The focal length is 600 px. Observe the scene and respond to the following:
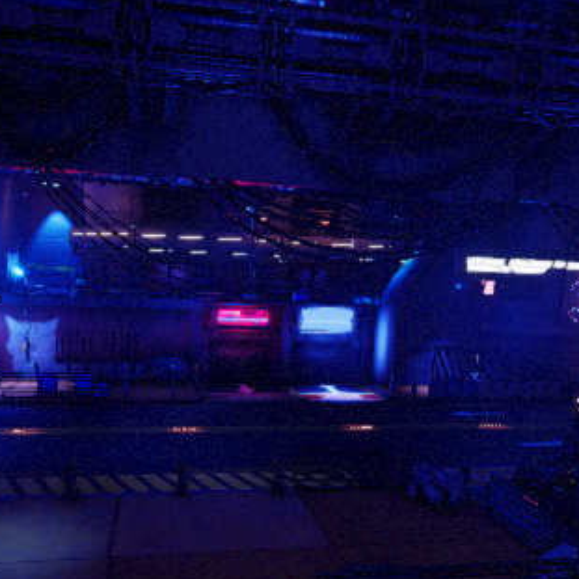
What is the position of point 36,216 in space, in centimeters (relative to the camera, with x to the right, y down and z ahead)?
(-2136, -564, 5122)

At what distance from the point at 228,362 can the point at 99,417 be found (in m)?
12.0

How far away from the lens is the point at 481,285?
65.0ft

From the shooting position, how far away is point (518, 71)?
41.8 ft

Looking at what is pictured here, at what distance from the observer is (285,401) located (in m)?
30.5

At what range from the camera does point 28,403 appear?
2703 cm

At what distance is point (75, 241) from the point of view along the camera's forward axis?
4058 centimetres

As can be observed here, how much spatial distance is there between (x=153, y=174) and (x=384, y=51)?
599 centimetres

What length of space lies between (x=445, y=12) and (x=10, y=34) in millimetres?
9143

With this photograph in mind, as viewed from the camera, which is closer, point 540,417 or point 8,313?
point 540,417

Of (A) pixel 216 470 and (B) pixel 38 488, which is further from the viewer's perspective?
(A) pixel 216 470

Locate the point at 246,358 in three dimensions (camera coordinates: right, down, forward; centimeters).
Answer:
(-270, 447, 3645)

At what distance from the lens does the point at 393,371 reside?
35.9 metres

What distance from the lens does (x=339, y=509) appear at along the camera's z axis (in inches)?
599

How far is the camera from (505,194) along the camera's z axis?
16.9m

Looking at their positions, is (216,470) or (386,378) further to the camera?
(386,378)

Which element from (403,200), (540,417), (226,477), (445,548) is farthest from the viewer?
(403,200)

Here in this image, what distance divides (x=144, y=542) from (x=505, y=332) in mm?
26429

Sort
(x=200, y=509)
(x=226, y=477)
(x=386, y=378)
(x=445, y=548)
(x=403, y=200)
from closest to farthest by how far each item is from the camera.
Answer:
(x=445, y=548), (x=200, y=509), (x=226, y=477), (x=403, y=200), (x=386, y=378)

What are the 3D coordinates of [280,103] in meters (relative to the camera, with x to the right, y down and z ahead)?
(-0.26, -4.16, 14.94)

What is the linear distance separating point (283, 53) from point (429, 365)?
27.7m

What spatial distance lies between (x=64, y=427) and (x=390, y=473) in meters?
13.2

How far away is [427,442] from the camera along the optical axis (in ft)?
76.8
